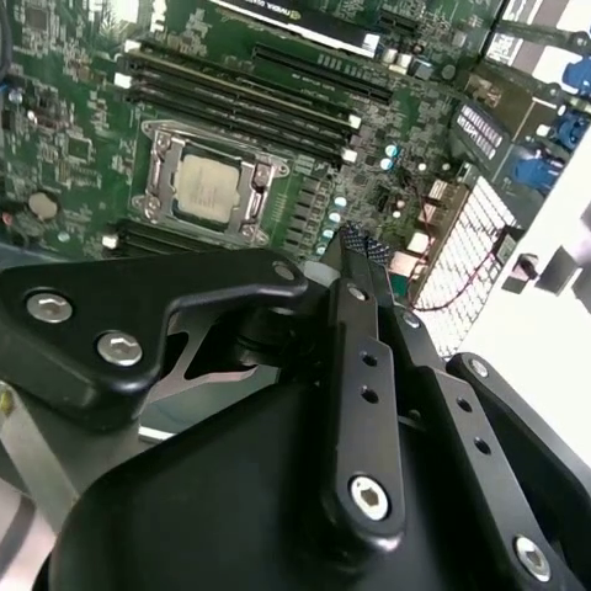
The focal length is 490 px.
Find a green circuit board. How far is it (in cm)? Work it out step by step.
Pixel: (78, 142)
Edge pixels: (5, 129), (448, 129)
Apparent size = 448 − 5 = 443 px
True size ≈ 29.8 cm
Depth = focal length × true size ÷ apparent size = 490 × 29.8 ÷ 443 = 33.0 cm
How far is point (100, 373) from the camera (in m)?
0.066
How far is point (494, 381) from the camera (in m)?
0.113
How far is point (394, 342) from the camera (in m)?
0.114
